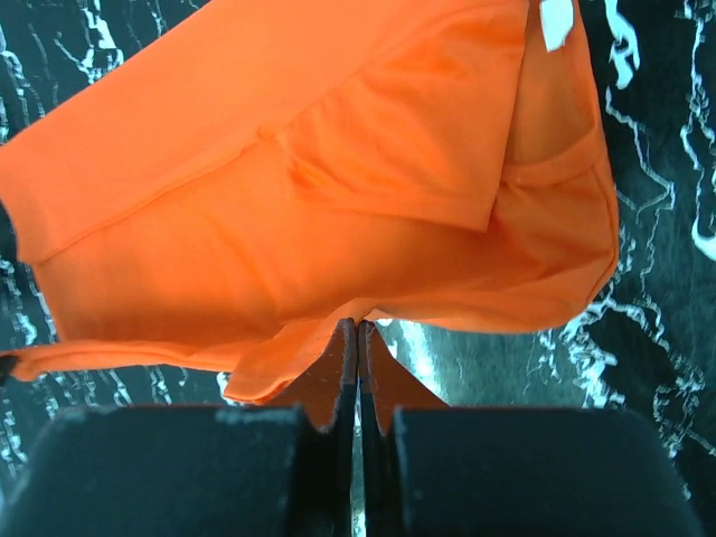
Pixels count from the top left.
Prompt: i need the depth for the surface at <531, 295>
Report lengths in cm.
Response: Maybe 25.3 cm.

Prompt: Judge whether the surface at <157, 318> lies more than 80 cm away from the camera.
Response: no

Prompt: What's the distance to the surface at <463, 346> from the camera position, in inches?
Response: Around 12.1 in.

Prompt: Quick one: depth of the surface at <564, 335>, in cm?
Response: 27.7 cm or so.

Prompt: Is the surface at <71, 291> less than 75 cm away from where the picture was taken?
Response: yes

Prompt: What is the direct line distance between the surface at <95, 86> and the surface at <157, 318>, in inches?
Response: It's about 8.6 in.

